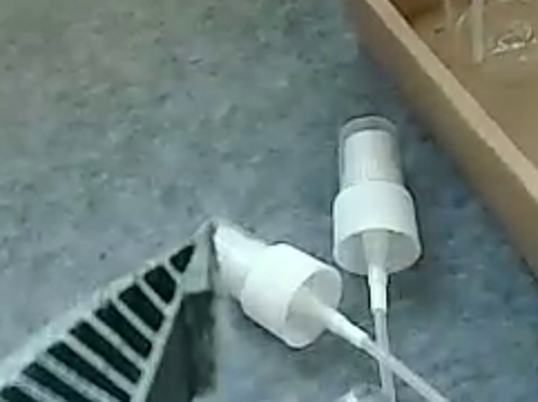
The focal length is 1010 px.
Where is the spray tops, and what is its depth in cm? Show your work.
Location: (280, 286)
Edge pixels: (252, 317), (288, 245)
Apparent size = √((288 − 252)² + (317 − 245)²) = 80 px
Physical size ≈ 2.1 cm
Distance from the camera = focal length × physical size / apparent size = 1010 × 2.1 / 80 = 26.5 cm
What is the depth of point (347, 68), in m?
0.334
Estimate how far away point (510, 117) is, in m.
0.298
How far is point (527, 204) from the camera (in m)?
0.235
